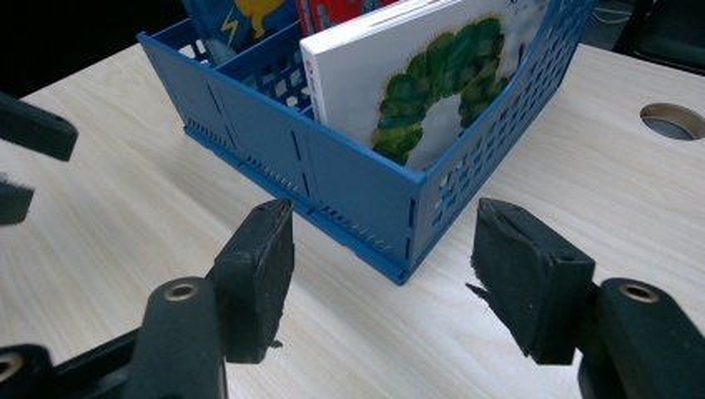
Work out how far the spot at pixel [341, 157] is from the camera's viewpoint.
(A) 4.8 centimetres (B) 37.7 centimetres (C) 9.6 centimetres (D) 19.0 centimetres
D
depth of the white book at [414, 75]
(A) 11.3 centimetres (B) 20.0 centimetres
B
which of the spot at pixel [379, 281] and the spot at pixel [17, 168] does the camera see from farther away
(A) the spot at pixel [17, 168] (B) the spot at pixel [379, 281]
A
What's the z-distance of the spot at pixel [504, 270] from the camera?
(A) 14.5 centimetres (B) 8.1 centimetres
B
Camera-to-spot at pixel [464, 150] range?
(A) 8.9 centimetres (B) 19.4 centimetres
B
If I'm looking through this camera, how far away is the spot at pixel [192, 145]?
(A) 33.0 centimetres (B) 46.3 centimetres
A
